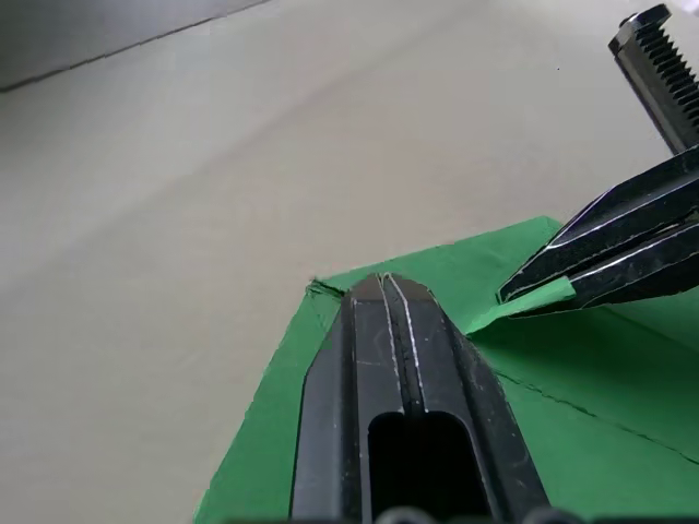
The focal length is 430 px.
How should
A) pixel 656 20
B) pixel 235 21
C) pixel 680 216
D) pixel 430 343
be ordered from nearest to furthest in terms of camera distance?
pixel 430 343 < pixel 680 216 < pixel 656 20 < pixel 235 21

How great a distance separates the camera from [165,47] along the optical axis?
162mm

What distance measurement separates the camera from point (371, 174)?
0.143 m

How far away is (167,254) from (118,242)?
1.2 cm

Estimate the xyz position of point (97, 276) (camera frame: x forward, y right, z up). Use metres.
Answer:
(0.098, -0.058, -0.004)

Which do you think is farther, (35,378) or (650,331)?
(650,331)

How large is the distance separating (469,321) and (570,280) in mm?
27

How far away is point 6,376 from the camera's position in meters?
0.081

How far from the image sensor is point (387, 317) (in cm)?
7.3

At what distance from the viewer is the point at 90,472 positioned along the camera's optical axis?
0.074 metres

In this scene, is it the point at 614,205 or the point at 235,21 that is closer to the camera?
the point at 614,205

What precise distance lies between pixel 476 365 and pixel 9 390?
0.278 ft

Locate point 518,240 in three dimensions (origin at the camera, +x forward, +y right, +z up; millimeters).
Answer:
(134, 53, 6)

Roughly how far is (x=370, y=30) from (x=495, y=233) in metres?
0.135

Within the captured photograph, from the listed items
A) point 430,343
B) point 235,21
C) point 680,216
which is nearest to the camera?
point 430,343

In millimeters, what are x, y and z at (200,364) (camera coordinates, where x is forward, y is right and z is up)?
(90, -31, -22)

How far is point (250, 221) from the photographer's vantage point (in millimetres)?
118

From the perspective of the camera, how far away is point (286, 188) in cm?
13.0

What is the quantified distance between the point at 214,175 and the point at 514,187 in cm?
10.4

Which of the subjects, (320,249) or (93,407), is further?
(320,249)

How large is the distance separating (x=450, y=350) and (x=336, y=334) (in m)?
0.021

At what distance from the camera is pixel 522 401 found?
0.099m

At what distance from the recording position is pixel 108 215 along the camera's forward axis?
0.109 meters
